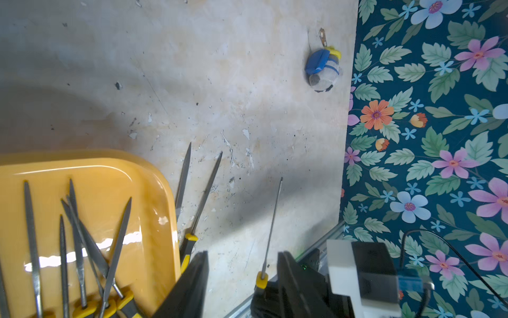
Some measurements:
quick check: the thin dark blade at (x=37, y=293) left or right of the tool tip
left
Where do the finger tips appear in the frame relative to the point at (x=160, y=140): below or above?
below
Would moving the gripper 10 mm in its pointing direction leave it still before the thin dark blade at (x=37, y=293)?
yep
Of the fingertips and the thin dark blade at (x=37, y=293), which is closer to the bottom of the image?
the thin dark blade at (x=37, y=293)
